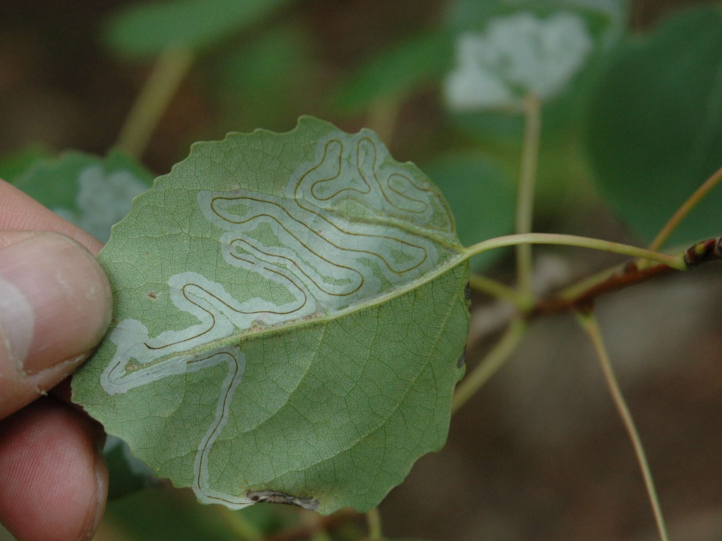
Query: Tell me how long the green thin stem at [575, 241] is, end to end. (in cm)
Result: 2.6
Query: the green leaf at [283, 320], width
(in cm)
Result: 4.6
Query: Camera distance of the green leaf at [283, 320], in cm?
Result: 10.5
